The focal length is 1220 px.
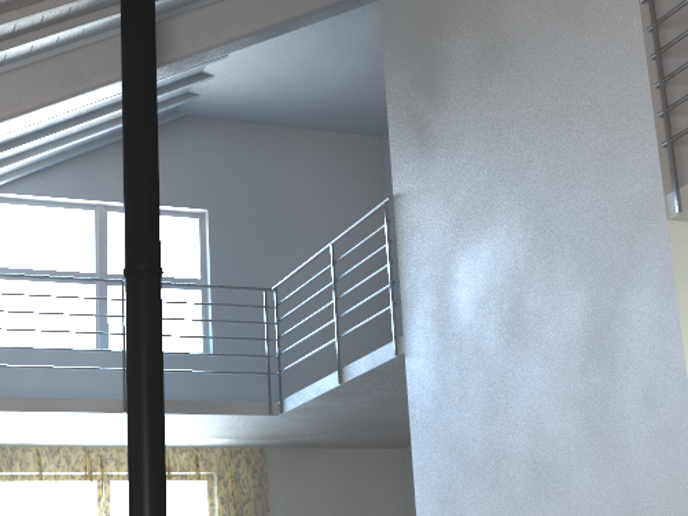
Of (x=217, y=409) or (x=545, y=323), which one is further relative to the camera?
(x=217, y=409)

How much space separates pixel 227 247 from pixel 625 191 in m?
6.58

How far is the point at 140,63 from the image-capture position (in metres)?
7.71

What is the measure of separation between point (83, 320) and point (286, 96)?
2881 mm

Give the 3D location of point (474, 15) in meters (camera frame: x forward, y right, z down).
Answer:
(7.14, 0.75, -1.39)

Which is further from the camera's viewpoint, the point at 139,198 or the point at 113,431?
the point at 113,431

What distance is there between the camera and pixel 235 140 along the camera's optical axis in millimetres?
12185

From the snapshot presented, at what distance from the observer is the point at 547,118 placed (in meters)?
6.35

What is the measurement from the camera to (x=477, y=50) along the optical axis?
23.3 feet

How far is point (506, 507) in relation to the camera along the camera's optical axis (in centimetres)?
645

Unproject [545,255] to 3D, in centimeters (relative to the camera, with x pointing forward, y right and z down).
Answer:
(627, 103, -1)

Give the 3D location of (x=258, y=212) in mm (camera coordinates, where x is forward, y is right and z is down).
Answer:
(12056, -844, -452)

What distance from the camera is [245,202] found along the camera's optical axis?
473 inches

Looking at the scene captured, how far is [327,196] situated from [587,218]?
6.61 metres

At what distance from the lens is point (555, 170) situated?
625 cm

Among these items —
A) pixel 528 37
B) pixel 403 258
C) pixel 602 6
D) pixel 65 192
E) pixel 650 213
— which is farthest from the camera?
pixel 65 192

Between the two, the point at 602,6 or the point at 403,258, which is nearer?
the point at 602,6

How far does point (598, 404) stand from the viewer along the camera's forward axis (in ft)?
18.9

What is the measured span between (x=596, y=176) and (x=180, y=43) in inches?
144

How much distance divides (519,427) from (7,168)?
604 centimetres

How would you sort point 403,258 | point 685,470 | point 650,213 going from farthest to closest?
point 403,258 → point 650,213 → point 685,470

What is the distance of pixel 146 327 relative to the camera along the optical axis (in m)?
7.21

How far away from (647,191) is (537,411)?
1.33 metres
